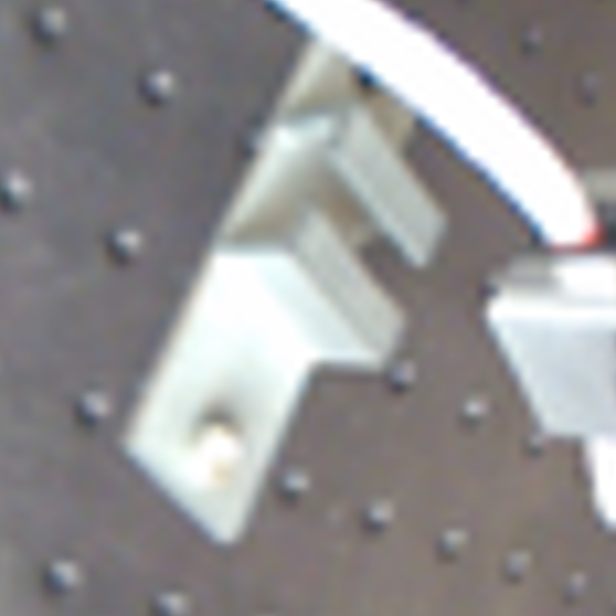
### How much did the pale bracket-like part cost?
Can't tell from the photo.

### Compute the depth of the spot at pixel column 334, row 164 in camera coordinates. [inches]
8.5

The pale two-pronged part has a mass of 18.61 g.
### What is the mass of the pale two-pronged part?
18.61 g

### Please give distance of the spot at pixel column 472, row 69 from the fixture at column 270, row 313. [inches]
3.1

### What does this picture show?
A blurry close-up of a pale bracket-like part with two prongs on a dark surface dotted with small bumps, next to a thick white cable-like strip and another pale part at the right.

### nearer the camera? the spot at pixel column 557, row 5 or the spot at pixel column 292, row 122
spot at pixel column 292, row 122

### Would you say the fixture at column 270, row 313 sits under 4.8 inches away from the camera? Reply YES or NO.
NO

